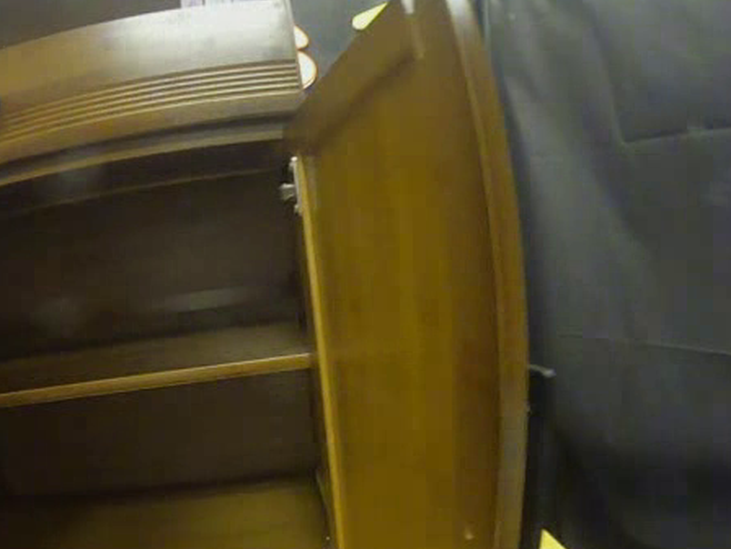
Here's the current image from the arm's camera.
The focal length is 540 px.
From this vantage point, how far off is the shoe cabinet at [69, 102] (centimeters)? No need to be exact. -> 37
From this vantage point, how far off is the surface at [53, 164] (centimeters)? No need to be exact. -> 37
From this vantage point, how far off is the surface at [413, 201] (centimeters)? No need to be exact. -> 22
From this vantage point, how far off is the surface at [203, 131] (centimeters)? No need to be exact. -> 40
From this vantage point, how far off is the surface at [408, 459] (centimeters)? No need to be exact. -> 26
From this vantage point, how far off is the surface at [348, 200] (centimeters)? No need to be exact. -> 32
